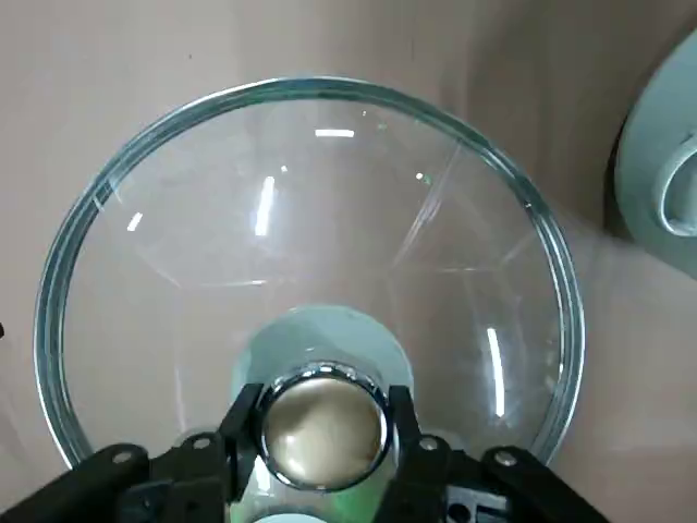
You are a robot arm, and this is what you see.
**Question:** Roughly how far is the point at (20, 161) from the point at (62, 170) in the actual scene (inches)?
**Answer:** 1.4 in.

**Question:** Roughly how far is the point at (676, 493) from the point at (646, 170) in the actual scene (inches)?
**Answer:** 21.7 in.

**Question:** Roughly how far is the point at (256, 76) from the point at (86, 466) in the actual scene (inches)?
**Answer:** 12.8 in.

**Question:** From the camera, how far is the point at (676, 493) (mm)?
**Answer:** 610 mm.

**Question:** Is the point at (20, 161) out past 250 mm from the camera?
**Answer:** Yes.

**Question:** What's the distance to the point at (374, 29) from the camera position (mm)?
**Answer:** 338 mm.

